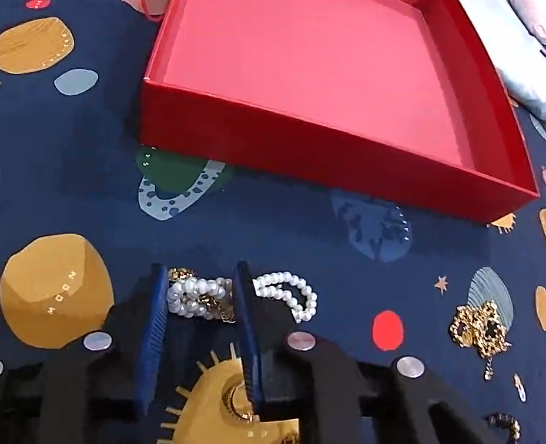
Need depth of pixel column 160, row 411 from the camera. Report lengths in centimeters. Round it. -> Around 11 cm.
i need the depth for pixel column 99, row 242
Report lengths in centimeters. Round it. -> Around 13 cm.
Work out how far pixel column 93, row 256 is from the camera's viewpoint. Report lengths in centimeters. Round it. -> Around 13 cm.
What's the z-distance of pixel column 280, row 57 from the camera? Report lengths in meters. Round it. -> Around 0.21 m.
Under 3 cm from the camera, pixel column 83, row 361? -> No.
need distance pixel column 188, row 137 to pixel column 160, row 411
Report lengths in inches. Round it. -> Around 4 in.
